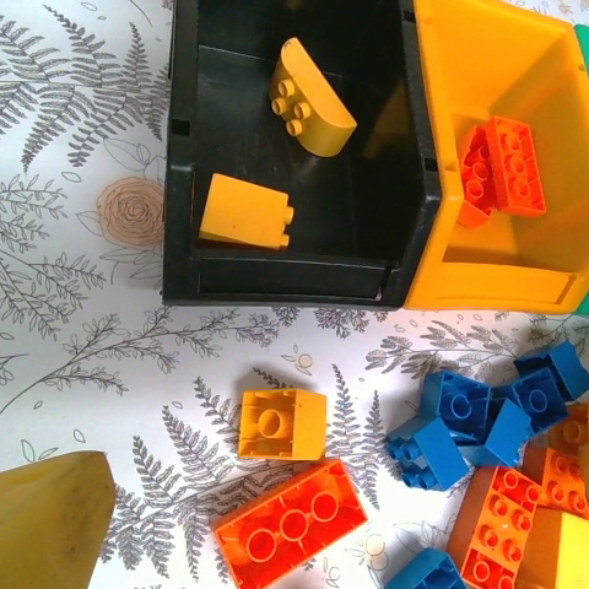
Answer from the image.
Query: Fill the blank with right or left so the sentence is correct for the camera view: 'The gripper is not to the ___ of the yellow block at (243, 211).'
Result: Left.
Query: If you counted objects on each side of the photo's vertical midline, which side's count, left or right, would include the orange bin at (582, 147)?
Result: Right.
